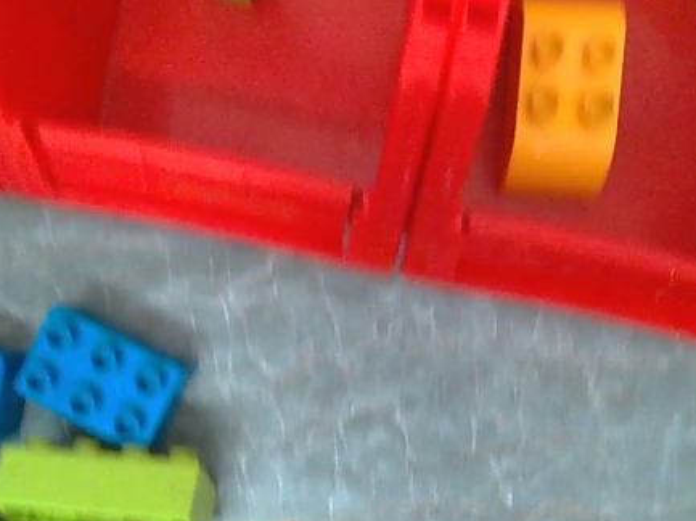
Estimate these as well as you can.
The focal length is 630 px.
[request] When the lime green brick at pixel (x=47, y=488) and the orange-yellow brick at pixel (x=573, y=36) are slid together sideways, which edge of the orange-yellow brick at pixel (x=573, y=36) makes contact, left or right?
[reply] Left.
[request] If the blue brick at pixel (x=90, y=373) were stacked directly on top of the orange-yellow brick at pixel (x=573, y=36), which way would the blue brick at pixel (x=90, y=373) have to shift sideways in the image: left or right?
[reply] Right.
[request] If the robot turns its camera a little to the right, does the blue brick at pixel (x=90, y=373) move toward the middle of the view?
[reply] No.
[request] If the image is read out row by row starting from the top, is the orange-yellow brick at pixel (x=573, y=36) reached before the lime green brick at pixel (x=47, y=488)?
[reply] Yes.
